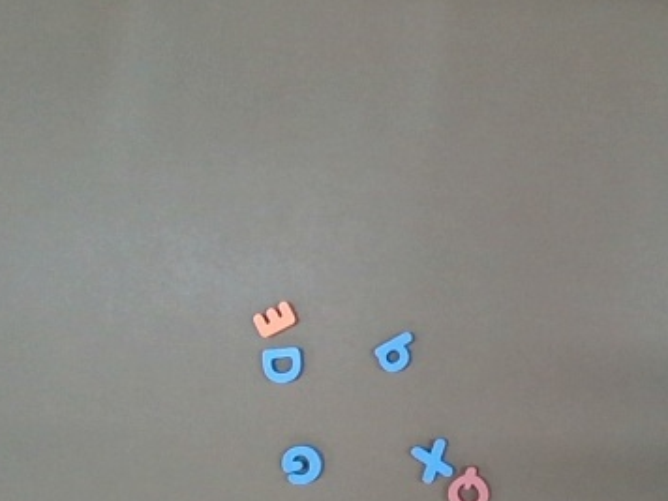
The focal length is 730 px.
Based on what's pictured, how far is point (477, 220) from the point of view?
1.962 feet

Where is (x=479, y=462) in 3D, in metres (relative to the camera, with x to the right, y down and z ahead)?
(0.119, 0.175, 0.578)

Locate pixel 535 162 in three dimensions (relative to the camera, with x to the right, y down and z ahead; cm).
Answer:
(16.7, -7.3, 59.5)

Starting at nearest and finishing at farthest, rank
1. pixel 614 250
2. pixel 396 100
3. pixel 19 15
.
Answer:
pixel 614 250 → pixel 396 100 → pixel 19 15

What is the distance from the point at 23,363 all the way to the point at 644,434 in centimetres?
52.4

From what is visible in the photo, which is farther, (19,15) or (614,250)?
(19,15)

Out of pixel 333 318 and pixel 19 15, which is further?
pixel 19 15

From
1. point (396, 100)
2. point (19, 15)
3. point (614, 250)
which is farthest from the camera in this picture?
point (19, 15)

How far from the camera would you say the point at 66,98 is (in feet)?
2.17

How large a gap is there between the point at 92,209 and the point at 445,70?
1.043 feet

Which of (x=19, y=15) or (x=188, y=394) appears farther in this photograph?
(x=19, y=15)

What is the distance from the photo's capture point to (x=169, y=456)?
61.9cm

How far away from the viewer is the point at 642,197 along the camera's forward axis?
578 mm

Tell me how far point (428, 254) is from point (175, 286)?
21.4 centimetres

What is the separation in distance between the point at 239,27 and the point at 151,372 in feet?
0.98

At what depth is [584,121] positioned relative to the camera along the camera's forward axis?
1.943 ft

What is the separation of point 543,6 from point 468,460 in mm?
383

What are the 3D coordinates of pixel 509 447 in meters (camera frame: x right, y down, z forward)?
(0.144, 0.162, 0.576)

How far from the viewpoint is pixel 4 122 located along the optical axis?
26.28 inches

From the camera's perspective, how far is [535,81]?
60.2cm

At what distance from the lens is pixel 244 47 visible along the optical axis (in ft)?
2.11

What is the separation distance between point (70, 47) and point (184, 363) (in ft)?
0.93

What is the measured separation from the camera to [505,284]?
1.933 feet
